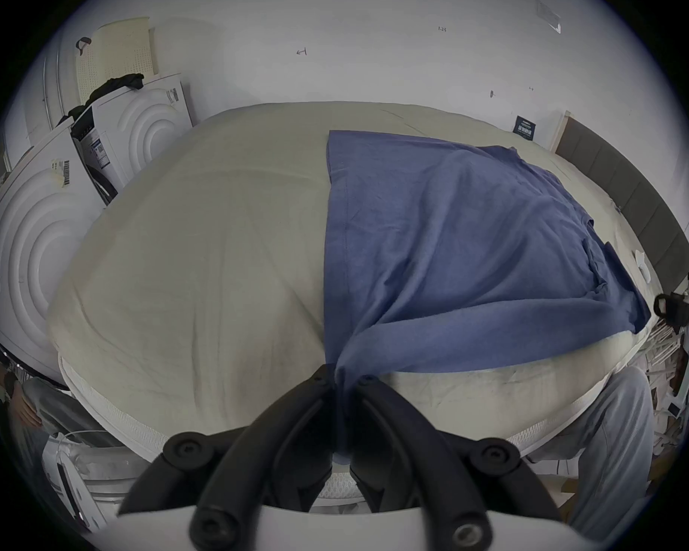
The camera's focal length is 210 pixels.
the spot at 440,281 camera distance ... 6.7 in
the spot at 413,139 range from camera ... 14.5 in
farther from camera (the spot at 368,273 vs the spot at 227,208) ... the spot at 227,208
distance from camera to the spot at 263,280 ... 6.9 in
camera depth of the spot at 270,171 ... 11.4 in
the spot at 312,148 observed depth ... 13.2 in
